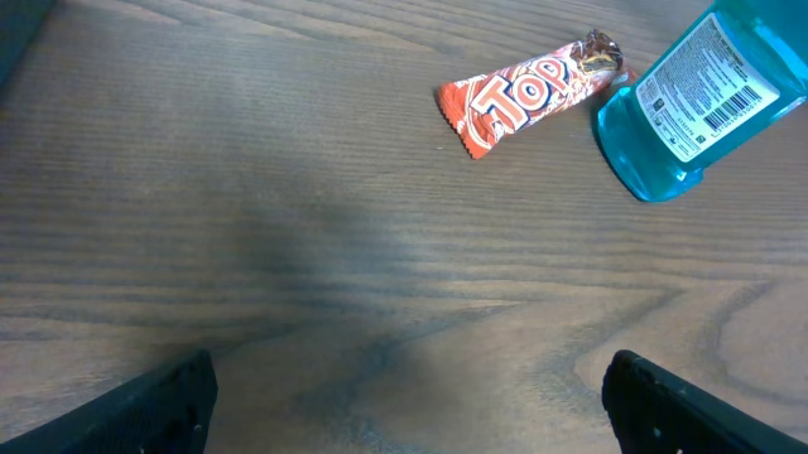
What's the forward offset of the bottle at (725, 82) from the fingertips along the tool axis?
14.8 cm
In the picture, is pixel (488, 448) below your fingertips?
yes
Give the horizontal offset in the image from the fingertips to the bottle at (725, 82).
right: 16.3 cm
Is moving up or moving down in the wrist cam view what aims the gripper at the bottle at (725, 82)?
up
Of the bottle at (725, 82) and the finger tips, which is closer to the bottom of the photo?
the finger tips
